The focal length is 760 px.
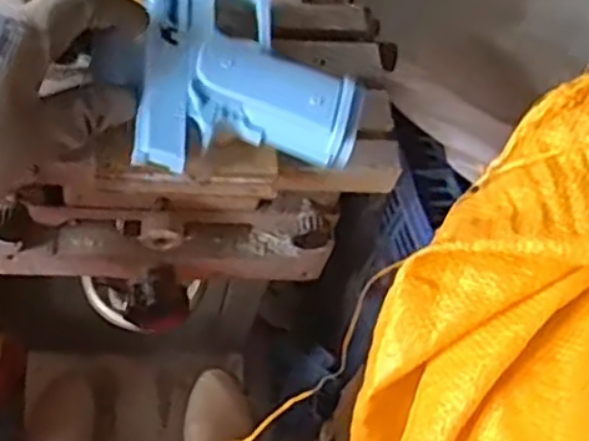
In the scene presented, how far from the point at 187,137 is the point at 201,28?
0.059 meters

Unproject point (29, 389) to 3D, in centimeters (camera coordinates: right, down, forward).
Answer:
(-38.5, 24.7, 105.1)

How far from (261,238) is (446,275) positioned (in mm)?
109

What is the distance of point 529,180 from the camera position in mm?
389

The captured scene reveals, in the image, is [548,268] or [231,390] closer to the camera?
[548,268]

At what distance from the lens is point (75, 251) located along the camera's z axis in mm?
416

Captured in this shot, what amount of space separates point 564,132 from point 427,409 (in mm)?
148

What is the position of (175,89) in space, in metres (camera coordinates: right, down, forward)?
(-0.057, -0.062, 0.356)

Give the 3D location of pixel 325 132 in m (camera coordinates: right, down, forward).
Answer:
(0.012, -0.041, 0.365)

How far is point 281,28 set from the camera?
43.6 centimetres

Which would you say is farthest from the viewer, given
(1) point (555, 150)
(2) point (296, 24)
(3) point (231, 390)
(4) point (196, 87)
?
(3) point (231, 390)

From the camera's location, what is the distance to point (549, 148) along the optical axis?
0.396 metres

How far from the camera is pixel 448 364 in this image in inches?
15.02

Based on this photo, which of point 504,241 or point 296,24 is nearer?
point 504,241

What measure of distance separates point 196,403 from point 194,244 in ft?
2.122

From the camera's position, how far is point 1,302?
3.338 ft

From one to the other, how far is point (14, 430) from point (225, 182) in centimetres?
80.5

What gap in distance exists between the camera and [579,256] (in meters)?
0.354

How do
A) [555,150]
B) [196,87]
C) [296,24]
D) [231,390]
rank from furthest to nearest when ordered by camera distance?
[231,390] > [296,24] > [555,150] > [196,87]

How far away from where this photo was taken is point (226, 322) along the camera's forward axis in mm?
1018

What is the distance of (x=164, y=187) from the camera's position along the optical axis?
365 millimetres

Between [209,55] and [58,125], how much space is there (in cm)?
8.3

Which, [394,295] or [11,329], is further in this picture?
[11,329]
